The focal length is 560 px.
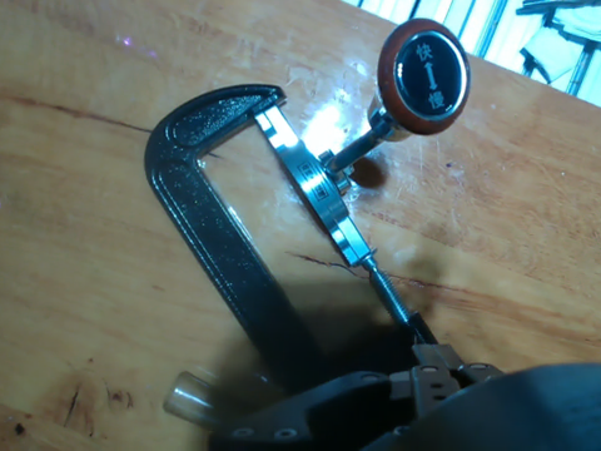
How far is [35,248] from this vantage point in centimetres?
51.2

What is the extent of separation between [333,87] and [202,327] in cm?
24.3

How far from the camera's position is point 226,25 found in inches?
19.68

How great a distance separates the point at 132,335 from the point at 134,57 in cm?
24.3

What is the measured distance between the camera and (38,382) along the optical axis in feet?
1.692

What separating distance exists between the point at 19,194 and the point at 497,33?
443mm

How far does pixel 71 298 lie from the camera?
0.513m

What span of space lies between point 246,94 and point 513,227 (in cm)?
26.3

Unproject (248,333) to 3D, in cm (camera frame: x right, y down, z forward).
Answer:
(-4.5, 9.5, 50.0)

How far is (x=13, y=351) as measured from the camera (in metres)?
0.515

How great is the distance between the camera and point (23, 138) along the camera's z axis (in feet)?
1.668

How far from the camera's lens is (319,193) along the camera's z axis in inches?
16.61

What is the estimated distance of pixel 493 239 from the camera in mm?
499

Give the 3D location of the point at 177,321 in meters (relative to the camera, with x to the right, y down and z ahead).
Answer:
(-0.109, 0.085, 0.511)

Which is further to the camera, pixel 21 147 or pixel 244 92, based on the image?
pixel 21 147

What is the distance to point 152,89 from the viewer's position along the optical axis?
50.4 centimetres

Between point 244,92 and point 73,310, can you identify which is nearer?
point 244,92

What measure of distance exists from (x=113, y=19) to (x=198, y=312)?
264mm

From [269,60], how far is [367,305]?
0.763 ft

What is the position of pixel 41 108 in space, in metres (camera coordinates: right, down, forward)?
(-0.222, -0.101, 0.507)
